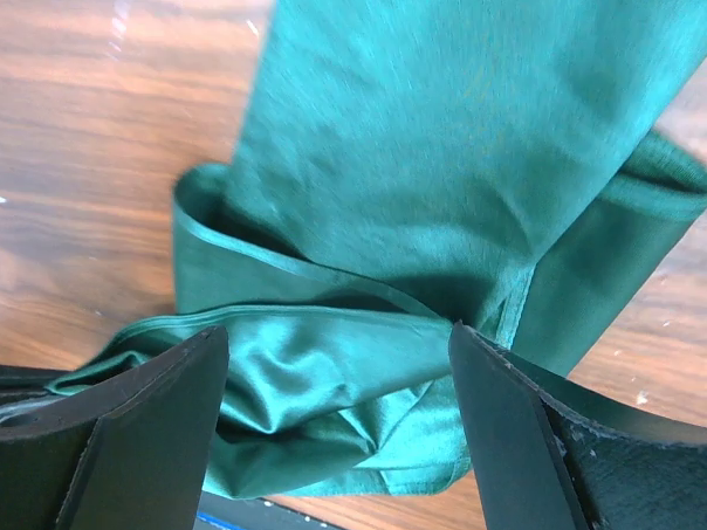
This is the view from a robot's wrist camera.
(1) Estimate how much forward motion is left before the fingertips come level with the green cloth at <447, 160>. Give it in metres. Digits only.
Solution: 0.063
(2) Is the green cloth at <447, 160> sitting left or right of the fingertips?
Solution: right
